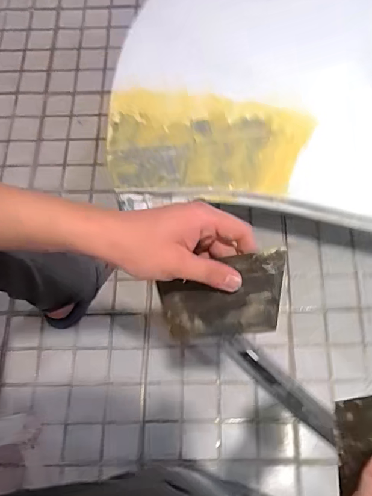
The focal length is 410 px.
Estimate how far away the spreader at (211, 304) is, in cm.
38.6
